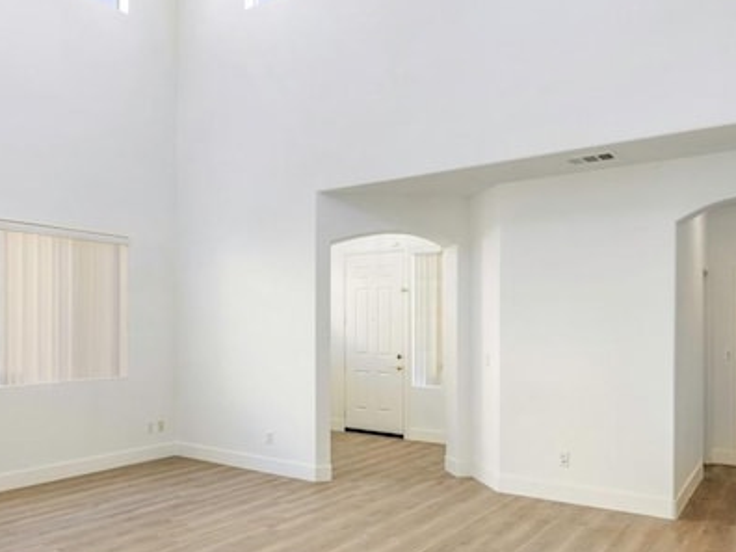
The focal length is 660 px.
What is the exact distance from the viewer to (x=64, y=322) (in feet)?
19.5

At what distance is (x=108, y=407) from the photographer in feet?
20.6

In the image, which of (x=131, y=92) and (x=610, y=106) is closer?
(x=610, y=106)

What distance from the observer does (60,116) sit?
5954 millimetres

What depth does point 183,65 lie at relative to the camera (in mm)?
7285

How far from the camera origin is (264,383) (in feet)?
21.2

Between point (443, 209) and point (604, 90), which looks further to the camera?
point (443, 209)

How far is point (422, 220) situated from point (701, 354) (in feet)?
9.49

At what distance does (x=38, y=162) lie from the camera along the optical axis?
5.72 m

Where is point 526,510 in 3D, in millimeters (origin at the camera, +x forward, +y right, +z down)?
(5282, 1230, 1850)

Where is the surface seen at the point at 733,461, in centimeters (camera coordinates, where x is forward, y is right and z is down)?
(740, 379, 198)

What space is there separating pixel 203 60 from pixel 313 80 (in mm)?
1592

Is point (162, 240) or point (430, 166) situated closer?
point (430, 166)

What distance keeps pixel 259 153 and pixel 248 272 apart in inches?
47.4

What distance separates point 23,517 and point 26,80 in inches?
150

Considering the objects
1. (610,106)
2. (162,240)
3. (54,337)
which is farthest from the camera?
(162,240)

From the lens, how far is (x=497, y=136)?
206 inches

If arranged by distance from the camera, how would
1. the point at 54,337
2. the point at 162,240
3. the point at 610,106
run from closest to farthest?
the point at 610,106
the point at 54,337
the point at 162,240

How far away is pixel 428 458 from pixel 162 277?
353 cm

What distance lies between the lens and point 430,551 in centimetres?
426

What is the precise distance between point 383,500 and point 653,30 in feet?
13.0

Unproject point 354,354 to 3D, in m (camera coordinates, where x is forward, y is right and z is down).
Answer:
(9.14, -0.22, 1.09)

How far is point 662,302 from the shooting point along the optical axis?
5302 millimetres
